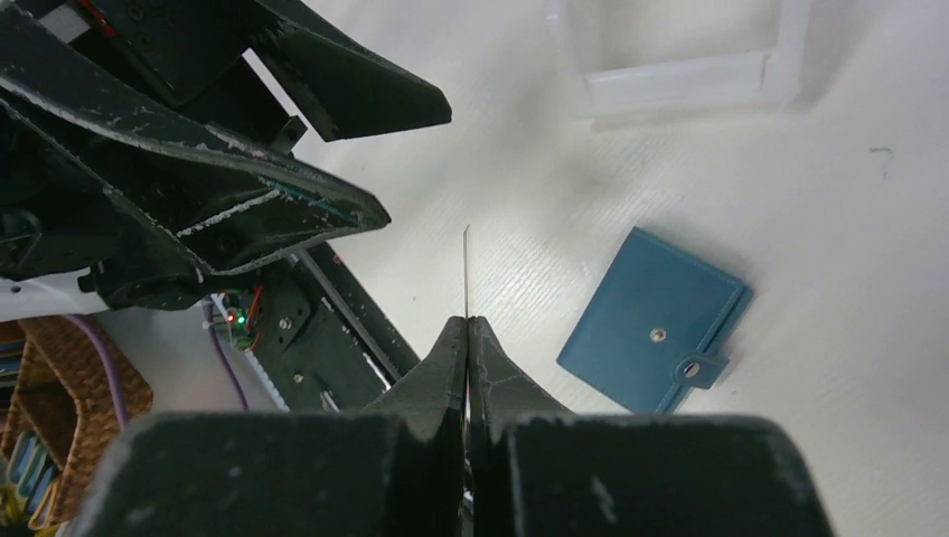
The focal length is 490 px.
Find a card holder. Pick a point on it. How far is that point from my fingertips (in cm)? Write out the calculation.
Where the fingertips would meet: at (466, 324), depth: about 15.0 cm
Card holder: at (667, 307), depth: about 29.5 cm
Ahead = object depth - fingertip depth = 29.5 - 15.0 = 14.5 cm
Right of the fingertips: about 12.1 cm
Down from the fingertips: about 0.6 cm
Distance = sqrt(ahead^2 + right^2 + down^2) = sqrt(14.5^2 + 12.1^2 + 0.6^2) = 18.9 cm
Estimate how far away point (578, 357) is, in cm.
32.4
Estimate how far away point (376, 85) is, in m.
0.195
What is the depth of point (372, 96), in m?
0.200
